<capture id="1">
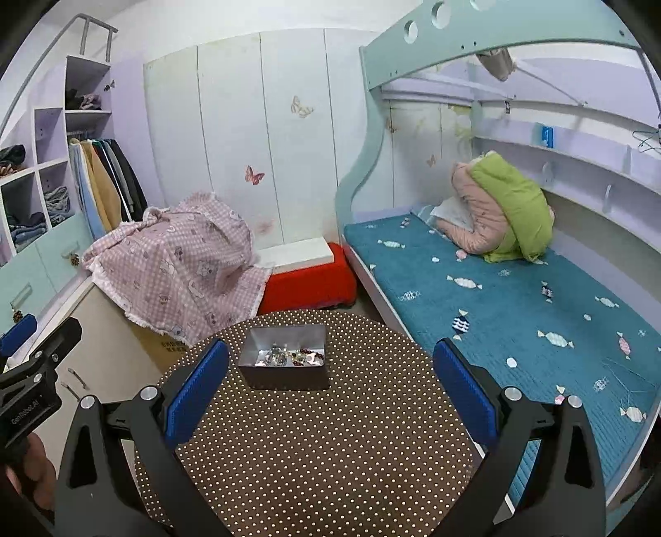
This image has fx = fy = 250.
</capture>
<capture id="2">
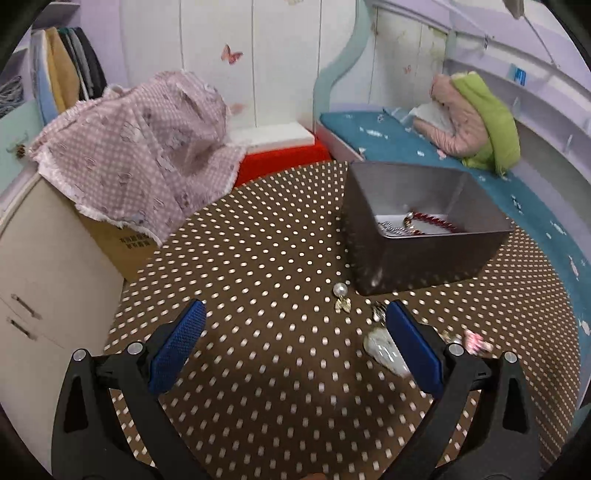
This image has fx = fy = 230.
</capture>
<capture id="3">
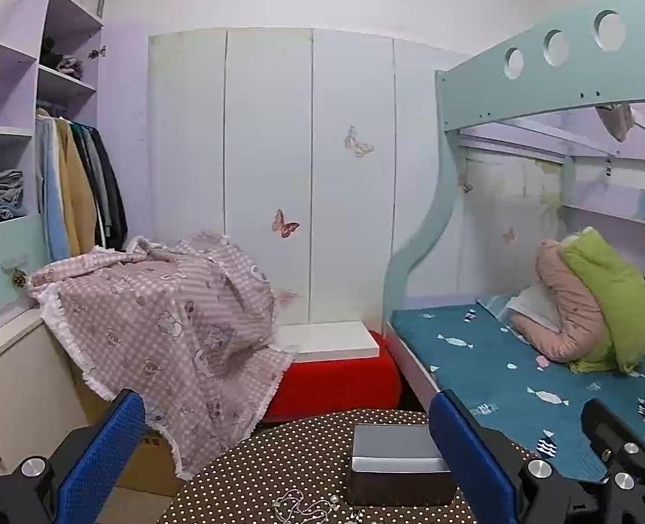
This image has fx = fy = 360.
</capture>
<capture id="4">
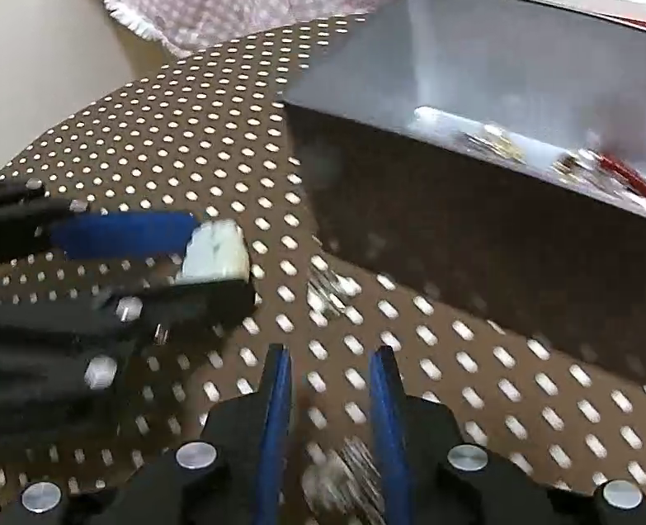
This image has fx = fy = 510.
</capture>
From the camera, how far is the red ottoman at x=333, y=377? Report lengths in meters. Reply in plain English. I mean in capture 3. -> Measured from the camera, the red ottoman at x=333, y=377 is 1.42 metres away.
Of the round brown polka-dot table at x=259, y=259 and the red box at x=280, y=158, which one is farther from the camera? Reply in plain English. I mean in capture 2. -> Of the red box at x=280, y=158 and the round brown polka-dot table at x=259, y=259, the one sitting further away is the red box.
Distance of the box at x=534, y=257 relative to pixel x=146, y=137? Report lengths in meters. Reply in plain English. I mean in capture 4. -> Pixel x=146, y=137 and the box at x=534, y=257 sit about 0.22 metres from each other.
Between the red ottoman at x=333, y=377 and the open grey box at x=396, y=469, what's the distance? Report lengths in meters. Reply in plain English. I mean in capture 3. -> In the real scene, the red ottoman at x=333, y=377 and the open grey box at x=396, y=469 are separated by 1.09 metres, point to point.
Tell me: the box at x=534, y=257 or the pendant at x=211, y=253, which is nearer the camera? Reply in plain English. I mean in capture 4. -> Between the box at x=534, y=257 and the pendant at x=211, y=253, the one closer to the camera is the box.
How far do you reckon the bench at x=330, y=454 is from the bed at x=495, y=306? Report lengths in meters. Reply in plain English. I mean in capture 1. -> The distance of the bench at x=330, y=454 from the bed at x=495, y=306 is about 0.90 metres.
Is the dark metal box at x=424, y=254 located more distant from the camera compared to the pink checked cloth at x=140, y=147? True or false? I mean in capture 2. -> False
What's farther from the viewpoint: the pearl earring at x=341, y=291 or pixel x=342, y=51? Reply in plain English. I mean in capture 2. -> Comparing how far the pearl earring at x=341, y=291 and pixel x=342, y=51 are from the camera, the farther is pixel x=342, y=51.
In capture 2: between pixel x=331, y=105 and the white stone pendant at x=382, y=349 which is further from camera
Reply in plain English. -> Ranking pixel x=331, y=105 and the white stone pendant at x=382, y=349 by depth, the farther comes out as pixel x=331, y=105.
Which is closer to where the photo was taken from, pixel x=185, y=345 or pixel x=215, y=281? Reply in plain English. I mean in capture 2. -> Between pixel x=185, y=345 and pixel x=215, y=281, the one that comes first in depth is pixel x=185, y=345.
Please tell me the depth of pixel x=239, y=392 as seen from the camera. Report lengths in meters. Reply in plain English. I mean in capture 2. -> Pixel x=239, y=392 sits 0.12 metres from the camera.
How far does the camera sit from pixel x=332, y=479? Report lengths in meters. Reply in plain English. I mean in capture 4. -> Looking through the camera, pixel x=332, y=479 is about 0.14 metres away.
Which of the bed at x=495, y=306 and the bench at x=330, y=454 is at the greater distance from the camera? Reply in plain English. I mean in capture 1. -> Between the bed at x=495, y=306 and the bench at x=330, y=454, the object deeper in the scene is the bed.
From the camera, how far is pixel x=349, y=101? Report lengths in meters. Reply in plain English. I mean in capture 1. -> Seen from the camera, pixel x=349, y=101 lies at a depth of 1.34 metres.
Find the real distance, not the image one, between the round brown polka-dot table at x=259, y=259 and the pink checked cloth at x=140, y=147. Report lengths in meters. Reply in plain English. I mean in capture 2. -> distance from the round brown polka-dot table at x=259, y=259 to the pink checked cloth at x=140, y=147 is roughly 0.56 metres
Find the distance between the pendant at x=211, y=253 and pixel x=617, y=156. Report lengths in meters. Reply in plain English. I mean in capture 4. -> Measured point to point, the pendant at x=211, y=253 and pixel x=617, y=156 are 0.17 metres apart.
